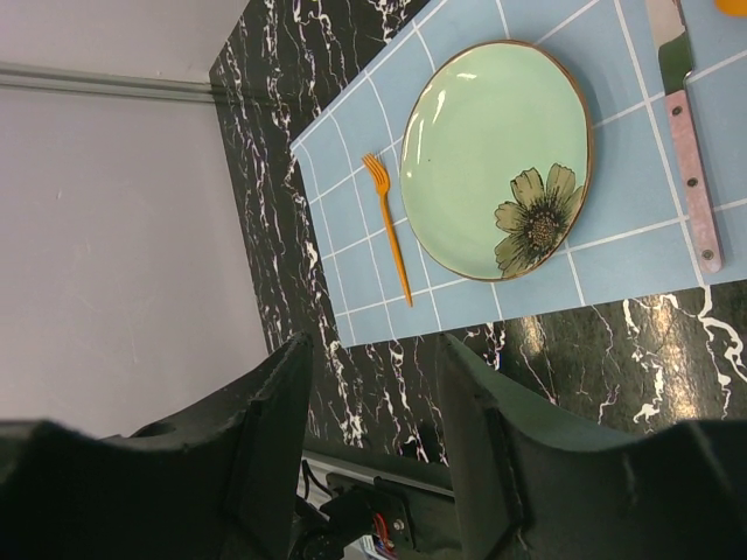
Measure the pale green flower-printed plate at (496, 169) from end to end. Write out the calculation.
True span ≈ 19.1 cm
Edge pixels: (496, 42), (496, 279)
Apparent span = 279 − 42 = 237 px
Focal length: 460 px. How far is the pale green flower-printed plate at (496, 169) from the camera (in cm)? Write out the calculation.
Distance from the camera = focal length × true span ÷ apparent span = 460 × 19.1 ÷ 237 = 37.1 cm
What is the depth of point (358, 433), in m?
0.657
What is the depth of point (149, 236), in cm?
82.5
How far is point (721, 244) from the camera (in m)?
0.282
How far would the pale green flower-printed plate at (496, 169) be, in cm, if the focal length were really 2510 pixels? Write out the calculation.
Distance from the camera = focal length × true span ÷ apparent span = 2510 × 19.1 ÷ 237 = 202.3 cm
